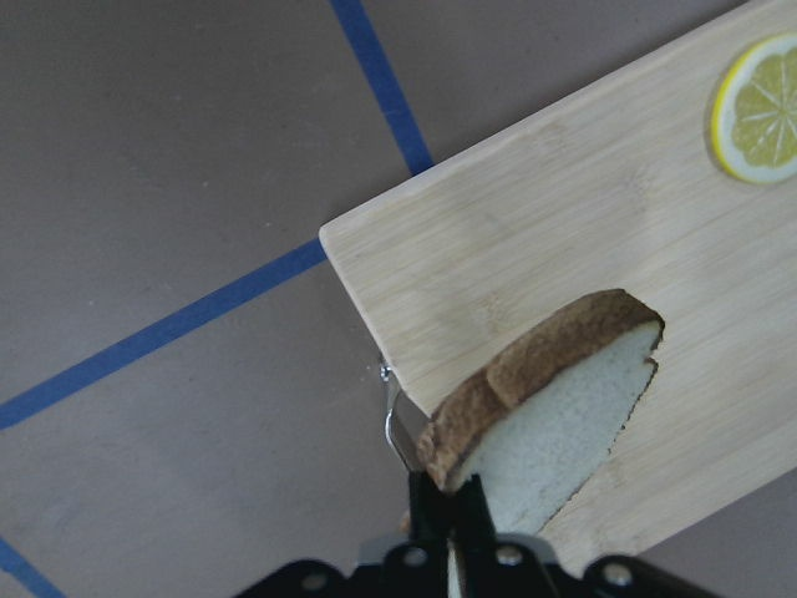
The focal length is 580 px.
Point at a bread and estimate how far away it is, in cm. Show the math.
Position in the image: (536, 420)
Edge pixels: (480, 476), (643, 304)
Size in pixels = √((643 - 480)² + (476 - 304)²) = 237 px
True size ≈ 6.3 cm
Depth = focal length · true size / size in pixels = 580 · 6.3 / 237 = 15.4 cm
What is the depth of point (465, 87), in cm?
21.8
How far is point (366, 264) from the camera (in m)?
0.220
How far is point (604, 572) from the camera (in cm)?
10.5
